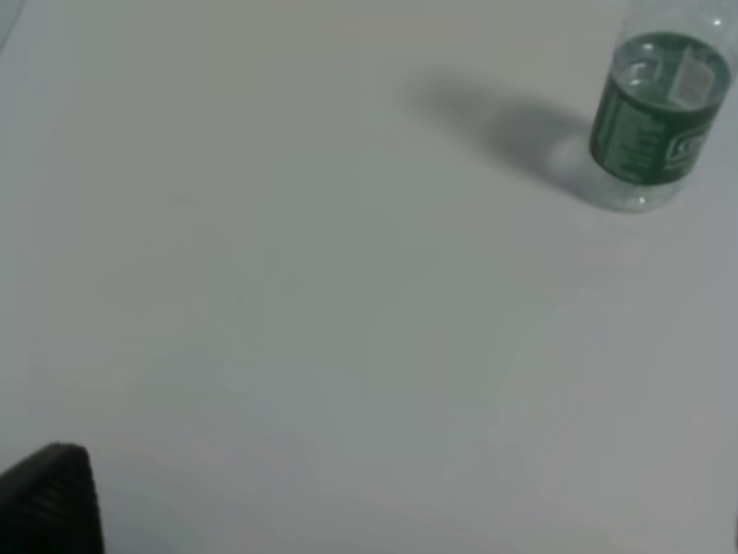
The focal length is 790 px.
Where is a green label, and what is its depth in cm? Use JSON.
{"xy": [651, 126], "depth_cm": 39.5}
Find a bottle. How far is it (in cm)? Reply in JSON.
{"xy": [680, 48], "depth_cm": 37.5}
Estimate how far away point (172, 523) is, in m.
0.341
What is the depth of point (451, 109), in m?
0.506
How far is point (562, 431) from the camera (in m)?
0.367
